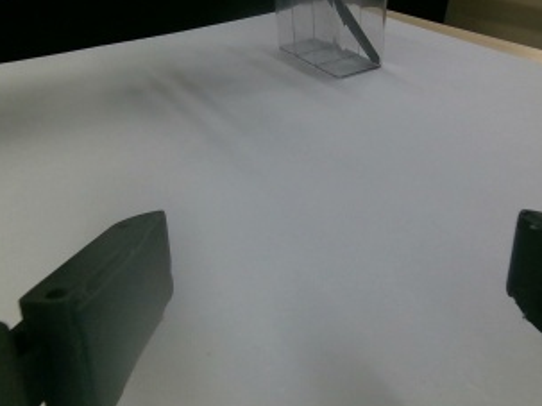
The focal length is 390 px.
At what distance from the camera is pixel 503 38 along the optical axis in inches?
51.13

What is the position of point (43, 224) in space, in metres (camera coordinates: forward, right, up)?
(0.247, -0.137, -0.013)

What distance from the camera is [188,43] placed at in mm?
511

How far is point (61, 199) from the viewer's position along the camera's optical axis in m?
0.267

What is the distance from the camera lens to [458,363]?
5.71 inches

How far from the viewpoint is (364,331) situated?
162mm

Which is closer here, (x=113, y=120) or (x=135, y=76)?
(x=113, y=120)

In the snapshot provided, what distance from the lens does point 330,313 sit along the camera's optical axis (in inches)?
6.73

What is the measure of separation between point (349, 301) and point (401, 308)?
0.023 metres

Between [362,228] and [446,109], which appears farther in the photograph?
[446,109]

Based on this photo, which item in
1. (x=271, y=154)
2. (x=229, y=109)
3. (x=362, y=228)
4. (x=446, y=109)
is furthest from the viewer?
(x=229, y=109)

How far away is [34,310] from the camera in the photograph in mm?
64

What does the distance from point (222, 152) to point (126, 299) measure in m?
0.221

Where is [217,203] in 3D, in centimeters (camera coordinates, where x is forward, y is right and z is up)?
(24.4, -3.2, 0.0)

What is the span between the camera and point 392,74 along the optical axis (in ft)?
1.231

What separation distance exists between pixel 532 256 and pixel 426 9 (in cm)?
136.6

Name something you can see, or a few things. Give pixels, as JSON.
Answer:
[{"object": "clear box", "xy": [333, 31]}]

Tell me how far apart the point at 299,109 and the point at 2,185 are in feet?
0.744
